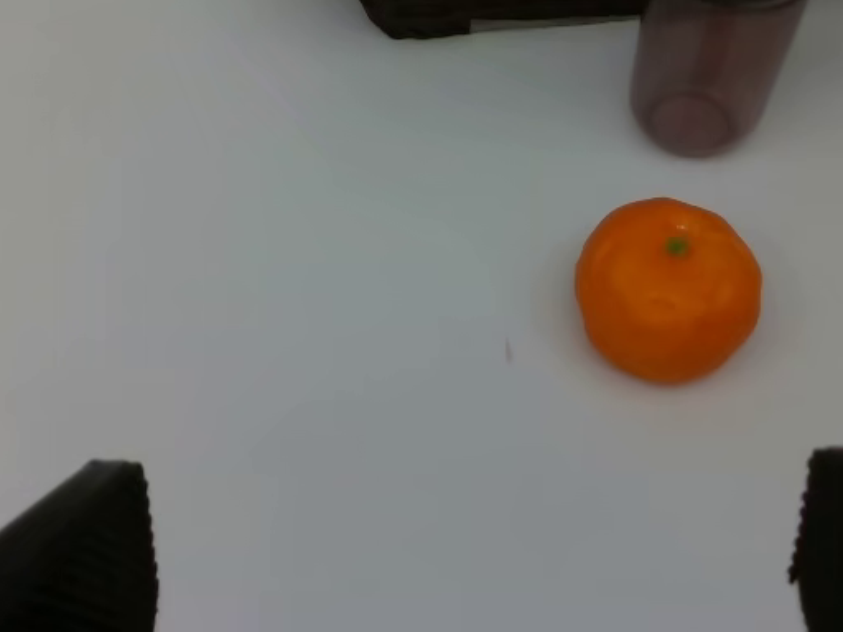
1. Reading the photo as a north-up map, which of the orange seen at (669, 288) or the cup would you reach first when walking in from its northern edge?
the cup
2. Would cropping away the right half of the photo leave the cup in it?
no
